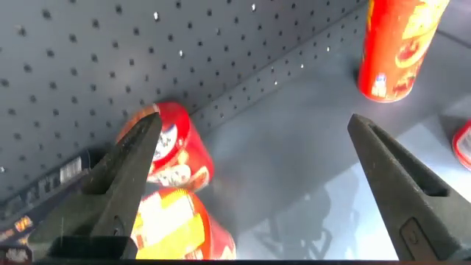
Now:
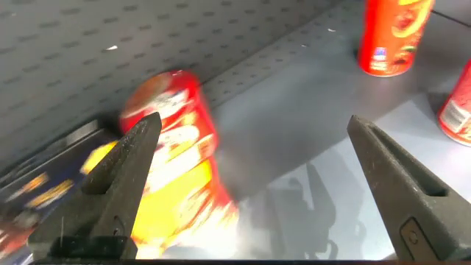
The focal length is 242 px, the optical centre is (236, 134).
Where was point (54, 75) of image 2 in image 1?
[40, 114]
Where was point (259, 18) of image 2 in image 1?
[254, 43]
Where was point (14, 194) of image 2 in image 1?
[3, 234]
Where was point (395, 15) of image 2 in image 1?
[398, 48]
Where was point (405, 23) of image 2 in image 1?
[407, 54]
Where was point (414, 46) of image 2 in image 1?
[415, 73]
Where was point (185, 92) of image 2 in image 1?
[177, 128]
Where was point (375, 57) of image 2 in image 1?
[376, 83]
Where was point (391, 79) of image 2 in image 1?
[392, 105]
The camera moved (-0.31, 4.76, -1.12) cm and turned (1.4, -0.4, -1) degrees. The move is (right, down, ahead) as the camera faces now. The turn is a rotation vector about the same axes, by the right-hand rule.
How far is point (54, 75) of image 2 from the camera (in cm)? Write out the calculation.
Match in image 1: (40, 114)
Lens distortion: small
With the camera's turn undone = (40, 114) rotated by (-1.4, 0.4, 1) degrees = (43, 117)
Parallax in y = 117 - 75 = 42 px
Pixels from centre = 117 - 134 = -17 px
Depth = (focal length * move down - pixels from centre * move ahead) / parallax = (242 * 4.76 - (-17) * (-1.12)) / 42 = (1151.92 - 19.04) / 42 = 1132.88 / 42 = 27.0 cm
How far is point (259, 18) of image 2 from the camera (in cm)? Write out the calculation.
Match in image 1: (254, 43)
Lens distortion: small
With the camera's turn undone = (254, 43) rotated by (-1.4, 0.4, 1) degrees = (257, 50)
Parallax in y = 50 - 18 = 32 px
Pixels from centre = 50 - 134 = -84 px
Depth = (focal length * move down - pixels from centre * move ahead) / parallax = (242 * 4.76 - (-84) * (-1.12)) / 32 = (1151.92 - 94.08) / 32 = 1057.84 / 32 = 33.1 cm
